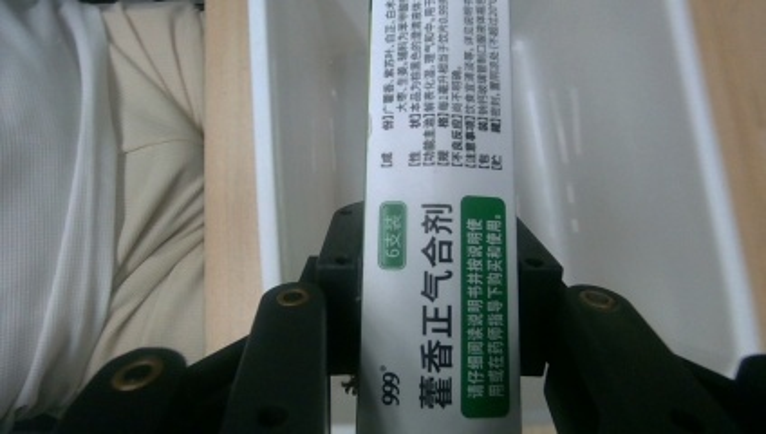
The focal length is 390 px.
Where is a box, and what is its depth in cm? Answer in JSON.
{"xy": [439, 136], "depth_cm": 7.5}
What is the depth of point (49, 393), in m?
0.295
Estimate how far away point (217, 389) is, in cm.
6.6
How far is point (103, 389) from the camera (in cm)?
5.4
